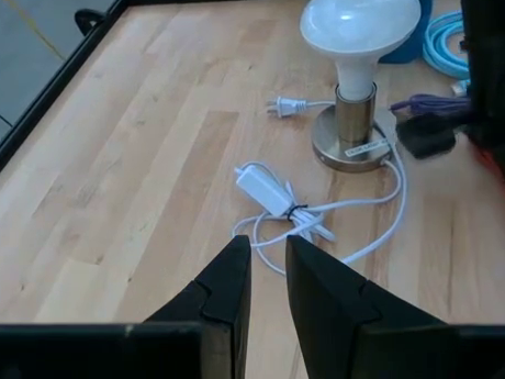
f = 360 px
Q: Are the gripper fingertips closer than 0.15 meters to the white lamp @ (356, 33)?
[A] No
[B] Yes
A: A
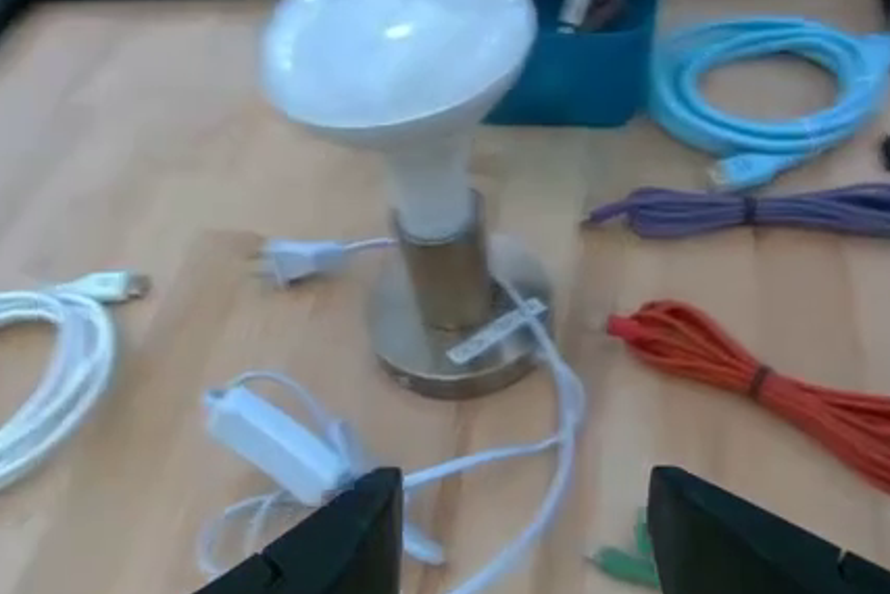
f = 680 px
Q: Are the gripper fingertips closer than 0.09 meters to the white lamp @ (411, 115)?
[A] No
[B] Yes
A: A
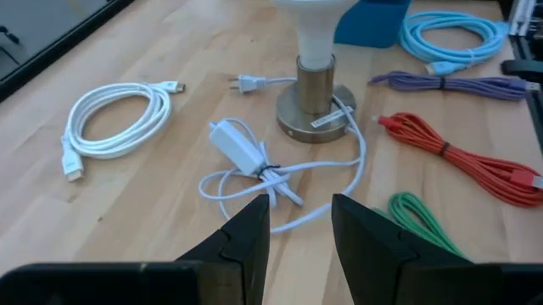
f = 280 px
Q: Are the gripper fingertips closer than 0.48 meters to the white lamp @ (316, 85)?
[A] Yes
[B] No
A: A
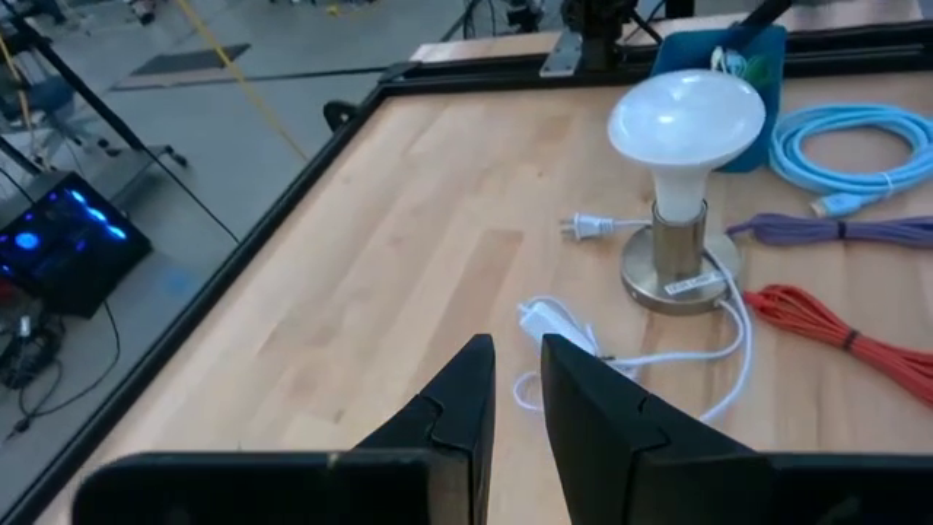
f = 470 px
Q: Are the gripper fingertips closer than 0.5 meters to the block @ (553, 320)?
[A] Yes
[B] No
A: A
